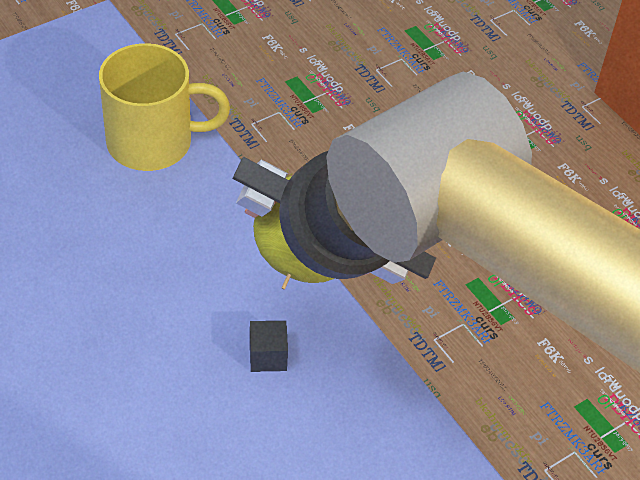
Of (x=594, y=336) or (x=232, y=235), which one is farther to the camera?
(x=232, y=235)

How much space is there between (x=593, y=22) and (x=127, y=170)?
1.436 meters

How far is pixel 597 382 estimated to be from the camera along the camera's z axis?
76.02 inches

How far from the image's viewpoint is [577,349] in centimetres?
196.6

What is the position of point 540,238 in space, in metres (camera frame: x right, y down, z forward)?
(0.097, -0.001, 0.577)

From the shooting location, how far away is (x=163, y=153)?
1.203 metres

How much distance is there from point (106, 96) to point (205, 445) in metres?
0.330

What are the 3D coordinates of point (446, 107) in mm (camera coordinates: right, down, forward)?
(61, -64, 630)

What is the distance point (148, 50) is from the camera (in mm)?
1202

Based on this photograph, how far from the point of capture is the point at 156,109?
1156 mm

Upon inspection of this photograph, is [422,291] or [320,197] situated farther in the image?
[422,291]

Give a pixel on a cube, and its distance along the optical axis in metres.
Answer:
[268,346], 1.064 metres

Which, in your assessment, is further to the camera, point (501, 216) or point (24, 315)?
point (24, 315)

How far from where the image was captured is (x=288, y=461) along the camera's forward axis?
1.033 m

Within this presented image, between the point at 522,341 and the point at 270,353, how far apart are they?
97.1 cm

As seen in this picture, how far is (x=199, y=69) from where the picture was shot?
2.297m

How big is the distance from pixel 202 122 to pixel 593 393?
0.925 metres

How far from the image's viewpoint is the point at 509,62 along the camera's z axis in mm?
2351
